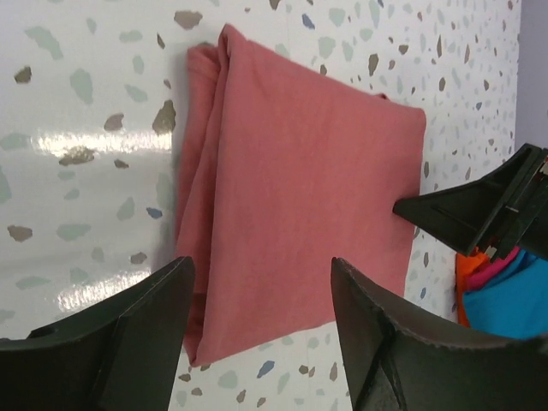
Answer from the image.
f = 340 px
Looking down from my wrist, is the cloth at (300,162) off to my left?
No.
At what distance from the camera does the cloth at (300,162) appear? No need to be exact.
Roughly 26 centimeters.
